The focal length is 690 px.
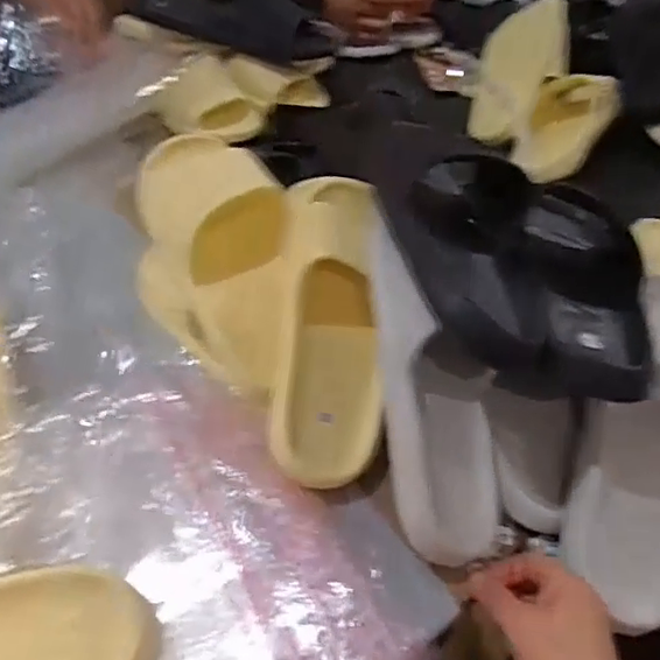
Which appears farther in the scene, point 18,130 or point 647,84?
point 647,84

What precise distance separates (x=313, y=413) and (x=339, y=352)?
47 millimetres

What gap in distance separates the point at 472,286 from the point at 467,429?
4.65 inches

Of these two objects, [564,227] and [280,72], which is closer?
[564,227]

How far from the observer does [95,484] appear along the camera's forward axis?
0.454 m

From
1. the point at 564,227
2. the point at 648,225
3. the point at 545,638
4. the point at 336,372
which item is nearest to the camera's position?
the point at 545,638

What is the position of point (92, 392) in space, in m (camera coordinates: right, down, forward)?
(-0.158, 0.041, 0.458)

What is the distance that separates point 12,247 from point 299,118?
420 mm

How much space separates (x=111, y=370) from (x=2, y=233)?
0.238 m

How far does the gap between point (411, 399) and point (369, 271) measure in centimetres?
10.0

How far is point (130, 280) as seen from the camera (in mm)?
646

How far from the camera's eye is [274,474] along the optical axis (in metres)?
0.472

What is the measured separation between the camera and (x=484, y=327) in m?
0.396

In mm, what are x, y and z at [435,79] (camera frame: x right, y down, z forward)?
(160, -379, 1044)

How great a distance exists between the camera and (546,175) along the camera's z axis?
0.845 m

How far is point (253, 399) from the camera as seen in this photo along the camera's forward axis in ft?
1.636

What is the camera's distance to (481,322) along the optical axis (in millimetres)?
396

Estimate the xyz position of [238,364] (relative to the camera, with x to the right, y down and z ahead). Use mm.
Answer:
(-68, 25, 508)

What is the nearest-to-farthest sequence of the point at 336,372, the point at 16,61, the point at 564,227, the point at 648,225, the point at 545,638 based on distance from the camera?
1. the point at 545,638
2. the point at 336,372
3. the point at 564,227
4. the point at 648,225
5. the point at 16,61

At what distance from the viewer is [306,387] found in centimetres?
48.9

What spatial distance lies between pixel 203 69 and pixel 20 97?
22.1cm

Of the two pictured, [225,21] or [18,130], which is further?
[225,21]

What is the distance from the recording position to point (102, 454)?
459 mm
